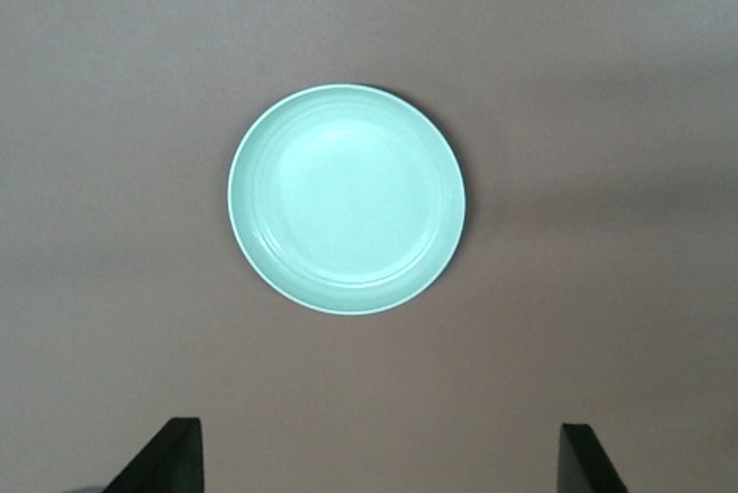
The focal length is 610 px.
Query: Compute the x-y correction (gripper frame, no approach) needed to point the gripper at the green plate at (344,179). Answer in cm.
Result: Left by 5.6 cm, up by 6.9 cm
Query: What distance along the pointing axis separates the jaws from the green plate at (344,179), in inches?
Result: 14.4 in
